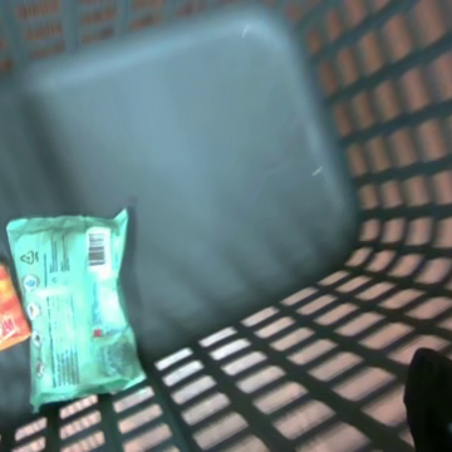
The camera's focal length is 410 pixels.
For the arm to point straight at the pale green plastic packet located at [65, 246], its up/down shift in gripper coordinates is 0.06m down.
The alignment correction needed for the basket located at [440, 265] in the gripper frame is 0.17m to the right and 0.07m down.
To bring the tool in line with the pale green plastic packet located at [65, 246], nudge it left.
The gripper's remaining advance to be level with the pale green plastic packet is 0.18m.
